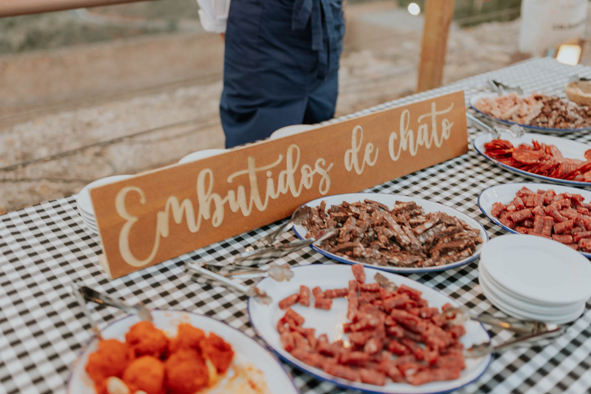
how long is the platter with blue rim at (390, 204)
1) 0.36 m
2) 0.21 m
1)

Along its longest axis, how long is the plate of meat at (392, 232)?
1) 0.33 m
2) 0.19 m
1)

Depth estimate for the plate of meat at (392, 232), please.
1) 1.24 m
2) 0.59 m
1)

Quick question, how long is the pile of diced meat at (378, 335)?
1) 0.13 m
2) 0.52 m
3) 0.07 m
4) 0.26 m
4)

